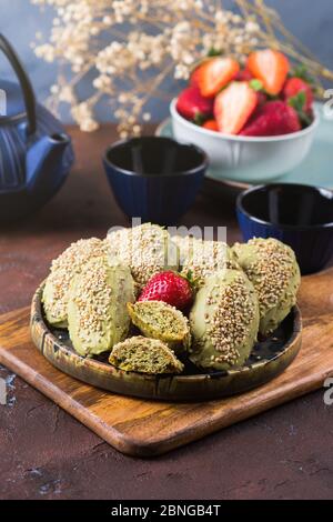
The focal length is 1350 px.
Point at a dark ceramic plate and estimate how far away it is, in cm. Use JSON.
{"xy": [169, 385], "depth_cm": 95.9}
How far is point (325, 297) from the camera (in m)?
1.104
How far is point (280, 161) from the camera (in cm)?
129.6
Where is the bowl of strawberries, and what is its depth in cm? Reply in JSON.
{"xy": [248, 114], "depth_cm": 128.2}
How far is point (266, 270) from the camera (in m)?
1.025
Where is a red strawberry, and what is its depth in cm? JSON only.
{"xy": [273, 120], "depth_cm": 128.3}
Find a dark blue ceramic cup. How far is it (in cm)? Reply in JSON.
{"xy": [154, 177], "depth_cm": 120.4}
